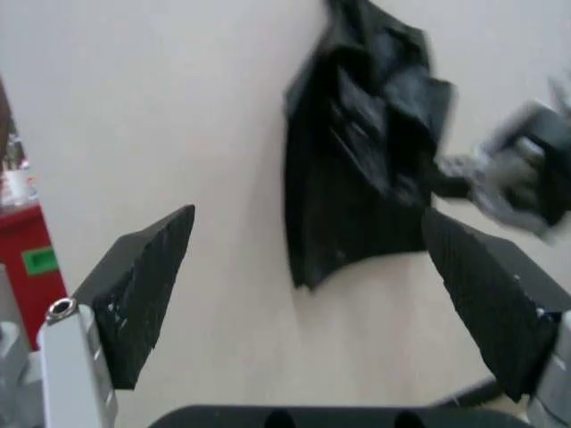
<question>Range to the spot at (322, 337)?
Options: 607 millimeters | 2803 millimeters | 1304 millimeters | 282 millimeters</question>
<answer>607 millimeters</answer>
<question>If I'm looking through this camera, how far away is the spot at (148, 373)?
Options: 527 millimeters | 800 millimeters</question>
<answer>527 millimeters</answer>
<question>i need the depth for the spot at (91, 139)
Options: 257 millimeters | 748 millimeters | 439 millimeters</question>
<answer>439 millimeters</answer>
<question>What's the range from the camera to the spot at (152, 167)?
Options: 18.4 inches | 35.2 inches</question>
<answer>18.4 inches</answer>
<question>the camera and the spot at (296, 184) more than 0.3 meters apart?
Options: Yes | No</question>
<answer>Yes</answer>
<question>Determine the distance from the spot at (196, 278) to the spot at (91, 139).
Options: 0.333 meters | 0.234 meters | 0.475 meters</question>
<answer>0.234 meters</answer>
